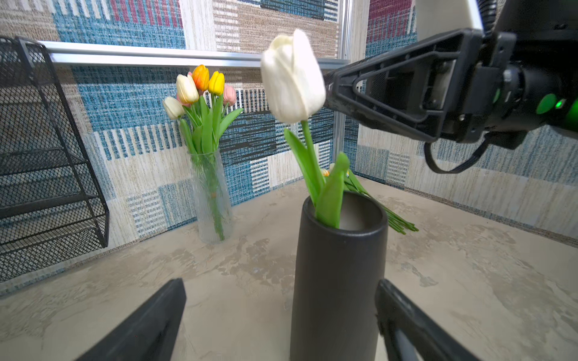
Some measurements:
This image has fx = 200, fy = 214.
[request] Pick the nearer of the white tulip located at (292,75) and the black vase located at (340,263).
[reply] white tulip
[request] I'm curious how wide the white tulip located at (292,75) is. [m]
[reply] 0.034
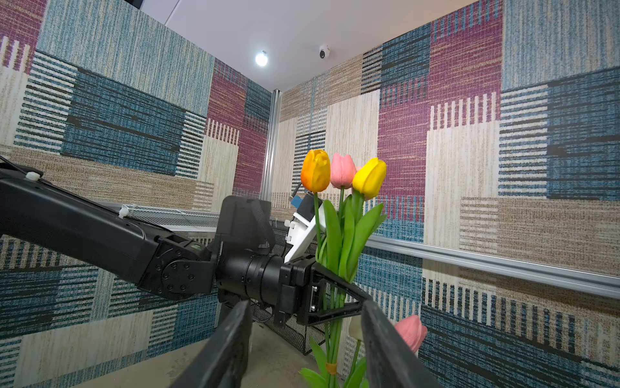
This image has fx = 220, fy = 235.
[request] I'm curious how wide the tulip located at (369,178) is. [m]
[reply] 0.031
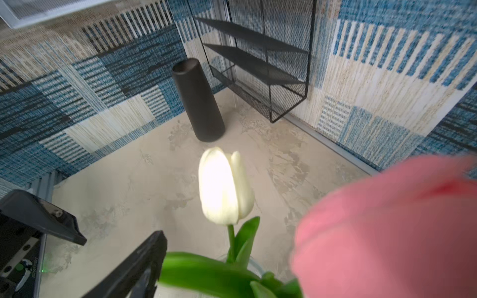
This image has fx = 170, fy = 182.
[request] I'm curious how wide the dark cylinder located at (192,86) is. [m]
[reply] 0.082
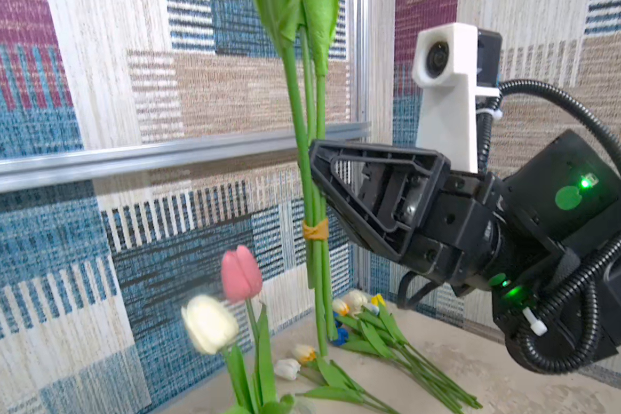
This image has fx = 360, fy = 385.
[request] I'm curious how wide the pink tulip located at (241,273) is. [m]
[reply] 0.032
